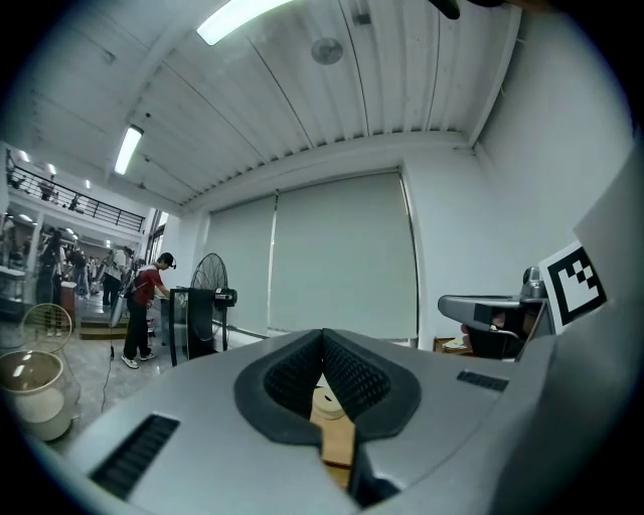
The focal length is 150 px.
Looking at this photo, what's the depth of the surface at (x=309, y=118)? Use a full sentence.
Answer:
The depth of the surface at (x=309, y=118) is 1.52m.
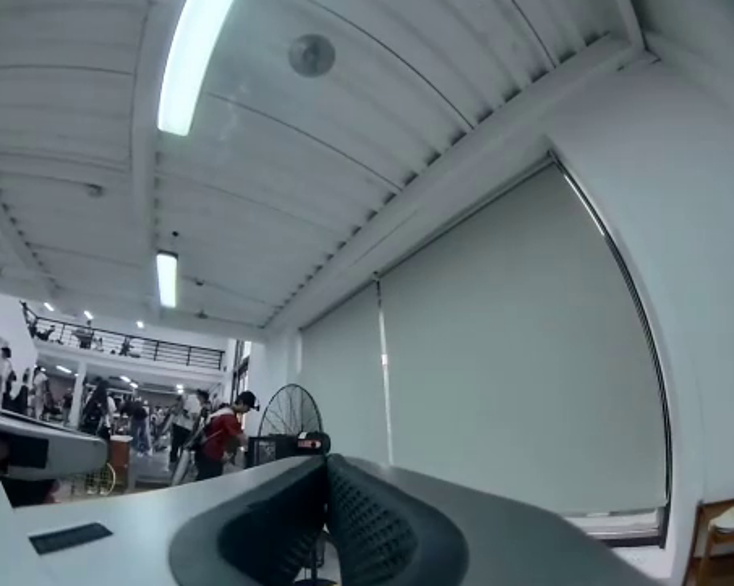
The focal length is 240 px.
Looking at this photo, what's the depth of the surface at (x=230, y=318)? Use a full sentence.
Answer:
The depth of the surface at (x=230, y=318) is 4.23m.
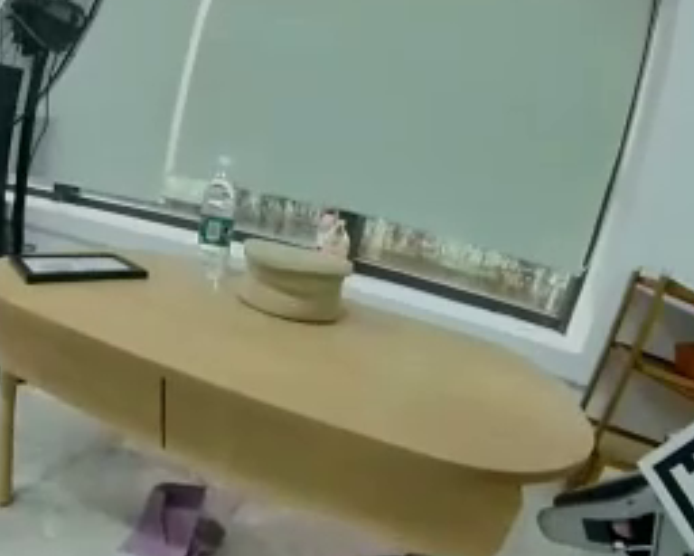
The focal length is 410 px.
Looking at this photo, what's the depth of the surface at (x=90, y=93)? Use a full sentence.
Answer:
The depth of the surface at (x=90, y=93) is 2.11m.
